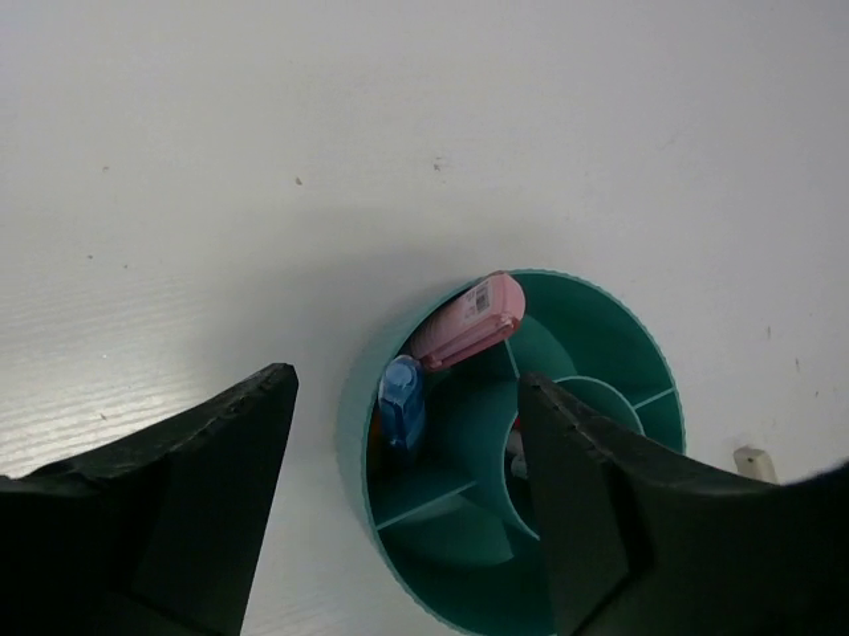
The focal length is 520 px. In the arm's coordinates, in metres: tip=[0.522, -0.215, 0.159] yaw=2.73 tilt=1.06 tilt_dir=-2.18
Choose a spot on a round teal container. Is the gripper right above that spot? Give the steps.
Round teal container: pixel (449, 522)
Going straight down, the gripper lands at: (371, 384)
Error right in the image: about 0.064 m
Error up in the image: about -0.069 m
Image right, in the arm's axes = (cos(yaw), sin(yaw)) = (cos(2.73), sin(2.73)) = (-0.916, 0.400)
Image up, in the arm's axes = (-sin(yaw), cos(yaw)) = (-0.400, -0.916)
Move = error right * image right + error up * image up = 0.064 * (-0.916, 0.400) + (-0.069) * (-0.400, -0.916) = (-0.031, 0.089) m
New position = tip + move = (0.522, -0.215) + (-0.031, 0.089) = (0.491, -0.126) m
Distance to move = sqrt((-0.031)^2 + 0.089^2) = 0.094 m
Lined up (within 0.02 m)? 0.094 >= 0.02, so no
